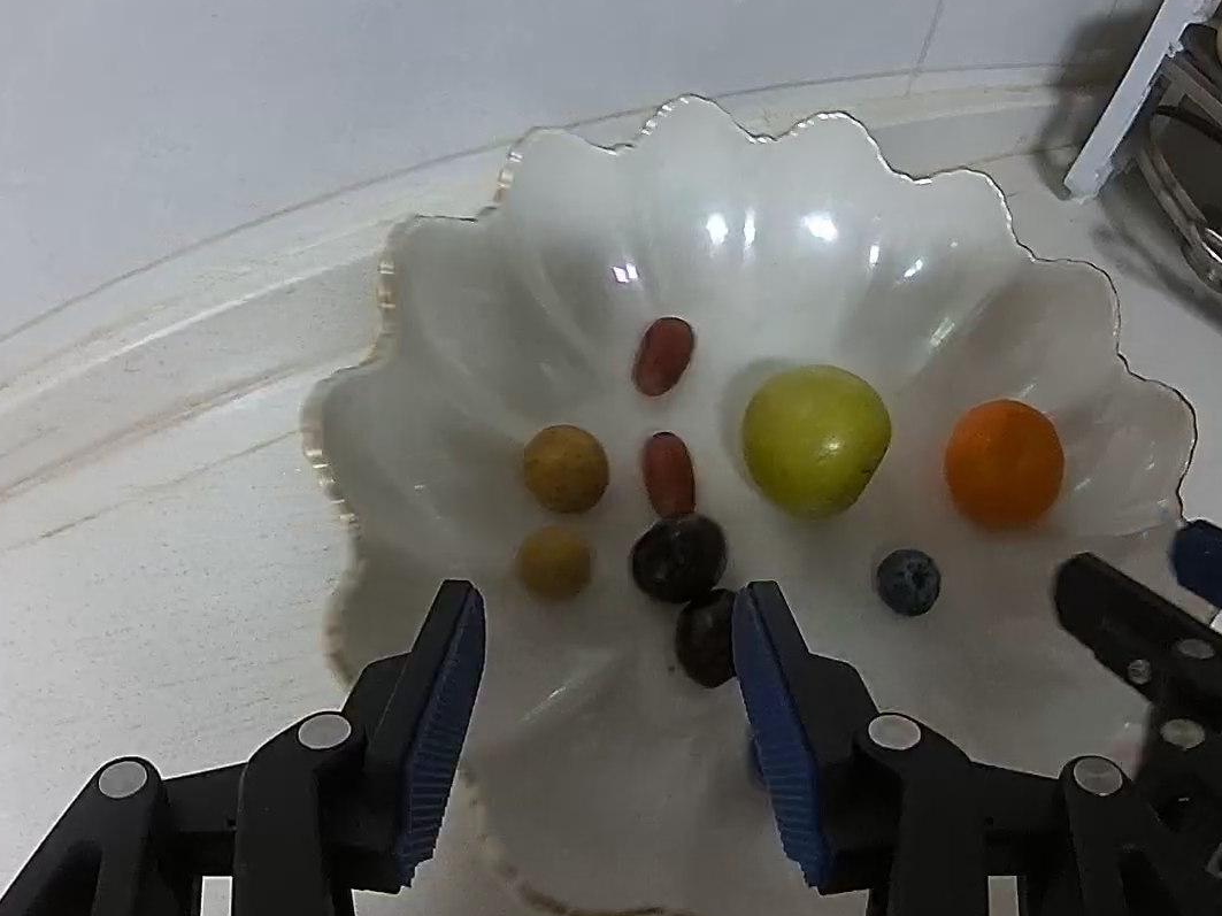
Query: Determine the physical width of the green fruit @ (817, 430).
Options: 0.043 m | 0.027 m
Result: 0.043 m
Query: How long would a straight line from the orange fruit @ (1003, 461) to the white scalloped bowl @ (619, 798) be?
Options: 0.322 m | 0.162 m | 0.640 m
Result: 0.162 m
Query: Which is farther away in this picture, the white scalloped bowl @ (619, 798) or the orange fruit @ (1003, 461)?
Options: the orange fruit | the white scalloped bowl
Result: the orange fruit
